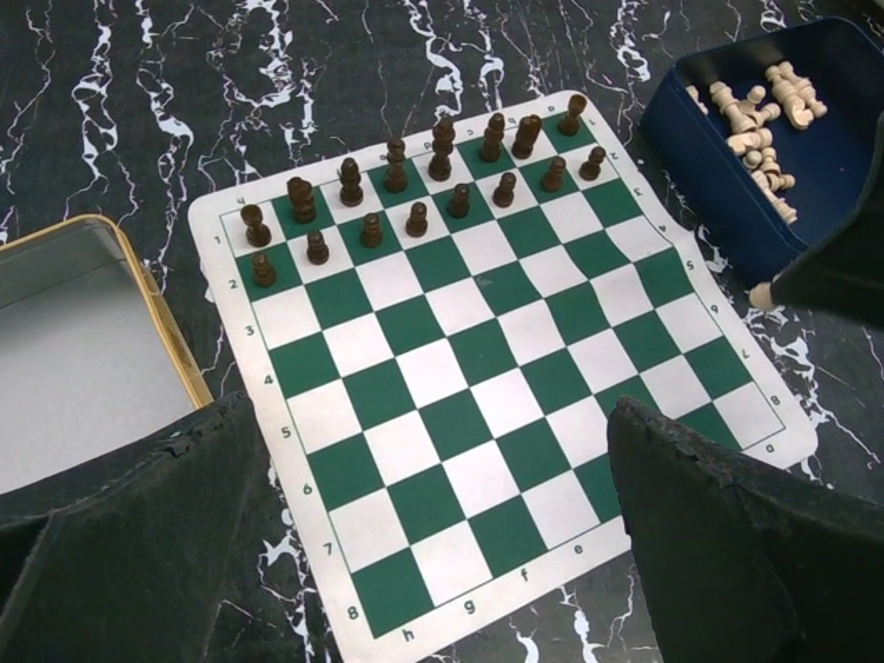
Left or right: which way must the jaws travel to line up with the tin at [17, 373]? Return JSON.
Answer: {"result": "left"}
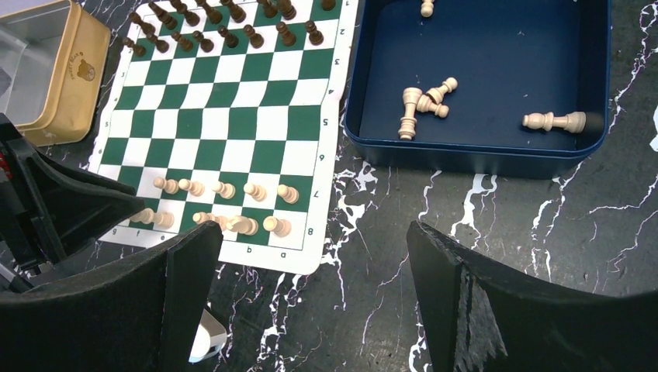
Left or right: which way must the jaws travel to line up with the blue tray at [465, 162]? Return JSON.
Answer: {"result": "right"}
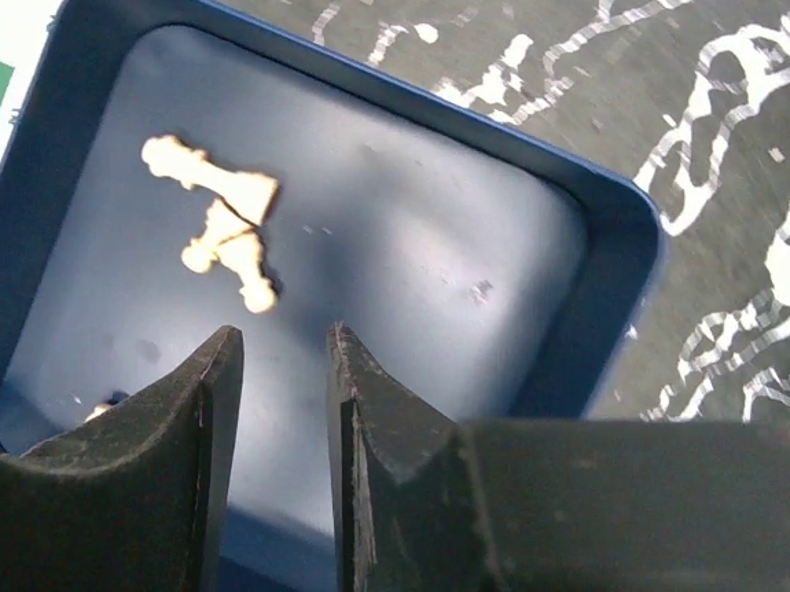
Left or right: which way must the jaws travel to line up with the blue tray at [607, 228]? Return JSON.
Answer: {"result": "right"}
